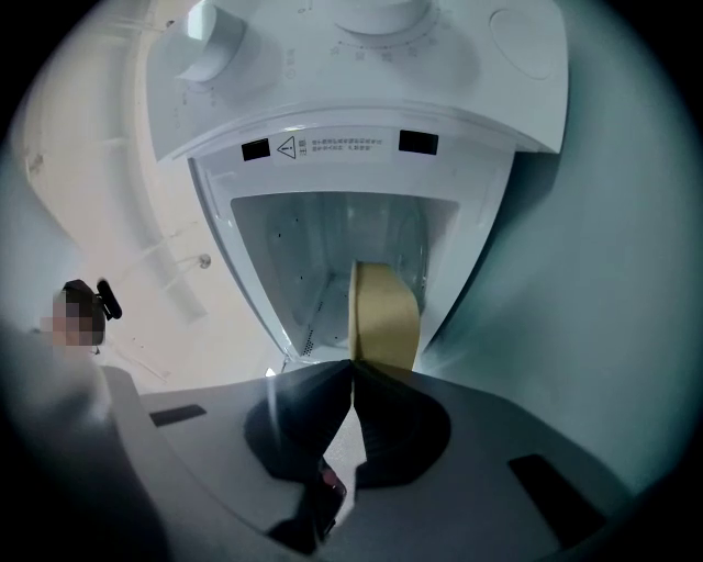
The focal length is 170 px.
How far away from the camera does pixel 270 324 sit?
223mm

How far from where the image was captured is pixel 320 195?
0.333m

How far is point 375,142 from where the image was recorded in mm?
78

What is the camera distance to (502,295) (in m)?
0.108

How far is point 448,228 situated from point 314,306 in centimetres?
32.5

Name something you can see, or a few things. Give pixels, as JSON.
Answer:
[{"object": "control knob", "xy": [214, 38]}, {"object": "container", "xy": [385, 307]}]

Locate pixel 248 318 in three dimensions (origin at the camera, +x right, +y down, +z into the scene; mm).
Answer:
(-1725, 635, 2394)

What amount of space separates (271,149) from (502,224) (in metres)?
0.181

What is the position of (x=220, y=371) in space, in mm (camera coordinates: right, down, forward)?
(-1772, 1209, 1660)

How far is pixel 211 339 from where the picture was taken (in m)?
1.989

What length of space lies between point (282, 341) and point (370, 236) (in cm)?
30.8

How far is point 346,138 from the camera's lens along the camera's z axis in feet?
0.257

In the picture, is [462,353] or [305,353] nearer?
[462,353]

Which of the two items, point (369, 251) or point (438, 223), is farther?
point (369, 251)

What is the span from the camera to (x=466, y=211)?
3.75 inches

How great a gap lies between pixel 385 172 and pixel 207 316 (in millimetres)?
3462

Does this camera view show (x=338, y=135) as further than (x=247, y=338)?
No

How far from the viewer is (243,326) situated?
2264 millimetres
